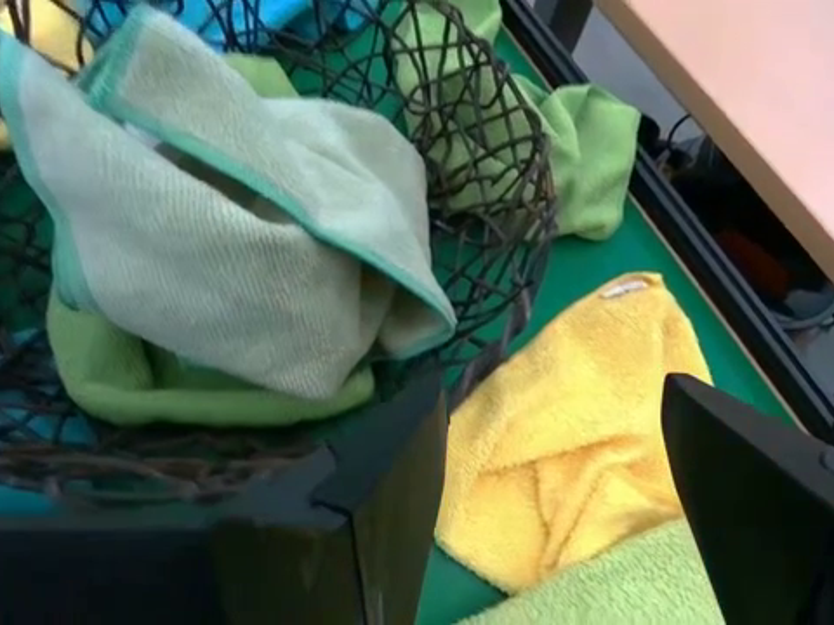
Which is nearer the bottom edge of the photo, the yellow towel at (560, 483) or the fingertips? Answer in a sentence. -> The yellow towel at (560, 483) is closer to the bottom edge than the fingertips.
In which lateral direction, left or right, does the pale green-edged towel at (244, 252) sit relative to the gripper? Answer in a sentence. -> To line up with the pale green-edged towel at (244, 252), the gripper must shift left.
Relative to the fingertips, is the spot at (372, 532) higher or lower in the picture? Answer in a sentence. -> In the picture, the spot at (372, 532) appears lower than the fingertips.
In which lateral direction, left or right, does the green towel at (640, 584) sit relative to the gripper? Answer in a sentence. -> To line up with the green towel at (640, 584), the gripper must shift right.
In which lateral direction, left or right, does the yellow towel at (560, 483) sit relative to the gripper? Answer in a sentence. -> To line up with the yellow towel at (560, 483), the gripper must shift right.
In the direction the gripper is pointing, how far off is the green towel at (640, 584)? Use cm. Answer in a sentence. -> Moving straight along its axis, the tool tip reaches the level of the green towel at (640, 584) after 11.4 cm.
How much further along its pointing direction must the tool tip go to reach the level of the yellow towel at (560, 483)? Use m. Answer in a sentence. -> Only counting the approach direction, the yellow towel at (560, 483) is forward of the fingertip plane by 0.160 m.
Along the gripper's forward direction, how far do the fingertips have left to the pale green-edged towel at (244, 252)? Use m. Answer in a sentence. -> Along the gripper's pointing direction, the pale green-edged towel at (244, 252) lies ahead of the fingertips by 0.094 m.
